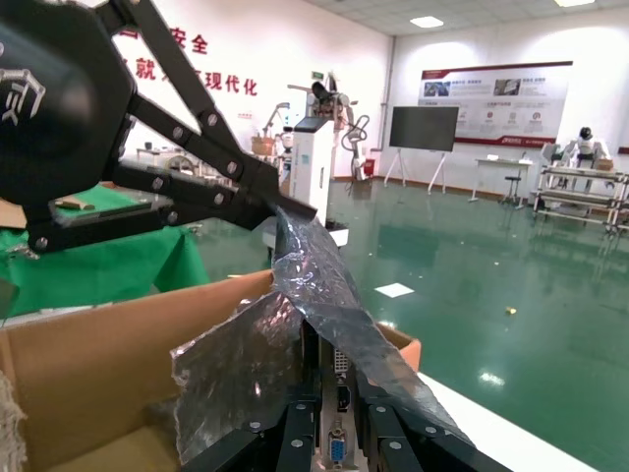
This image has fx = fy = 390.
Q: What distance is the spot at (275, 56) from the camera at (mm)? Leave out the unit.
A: 6855
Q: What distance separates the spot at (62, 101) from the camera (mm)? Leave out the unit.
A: 140
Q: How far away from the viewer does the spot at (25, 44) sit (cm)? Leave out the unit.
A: 13.2
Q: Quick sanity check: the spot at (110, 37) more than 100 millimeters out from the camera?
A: yes
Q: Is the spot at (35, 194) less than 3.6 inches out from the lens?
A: no
